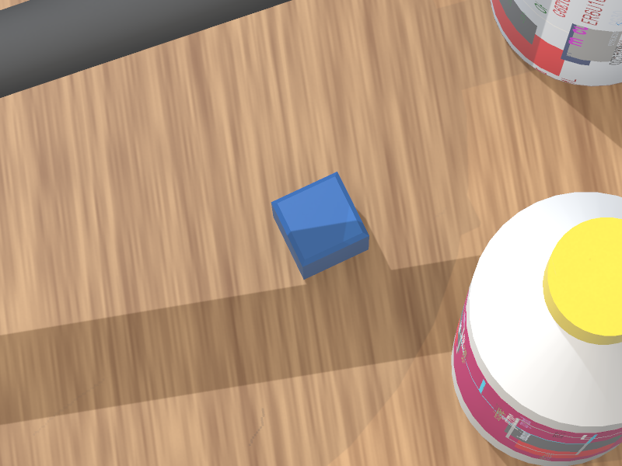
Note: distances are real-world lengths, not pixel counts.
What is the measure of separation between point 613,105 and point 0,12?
21.5 centimetres

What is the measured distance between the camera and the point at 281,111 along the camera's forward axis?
2.182 feet

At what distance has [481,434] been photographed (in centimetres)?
63.9

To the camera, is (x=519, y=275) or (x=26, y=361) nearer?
(x=519, y=275)

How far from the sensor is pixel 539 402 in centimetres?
54.3

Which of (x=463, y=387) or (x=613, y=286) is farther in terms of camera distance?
(x=463, y=387)

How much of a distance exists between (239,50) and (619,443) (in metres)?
0.175

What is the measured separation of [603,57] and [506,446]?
0.401ft

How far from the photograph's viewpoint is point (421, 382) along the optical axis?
645 mm

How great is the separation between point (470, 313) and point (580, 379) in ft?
0.119

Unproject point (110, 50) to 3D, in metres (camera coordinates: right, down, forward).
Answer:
(-0.052, -0.048, 0.539)

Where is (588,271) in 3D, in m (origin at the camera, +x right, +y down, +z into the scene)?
(0.069, 0.010, 0.511)

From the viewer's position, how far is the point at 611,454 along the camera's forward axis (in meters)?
0.639

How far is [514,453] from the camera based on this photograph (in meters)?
0.631

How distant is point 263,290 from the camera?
25.67 inches

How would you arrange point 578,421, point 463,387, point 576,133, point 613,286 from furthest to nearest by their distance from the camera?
point 576,133 > point 463,387 > point 578,421 > point 613,286

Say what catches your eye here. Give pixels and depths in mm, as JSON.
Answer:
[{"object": "cube", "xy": [320, 225], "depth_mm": 633}]

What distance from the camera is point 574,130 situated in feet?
2.172
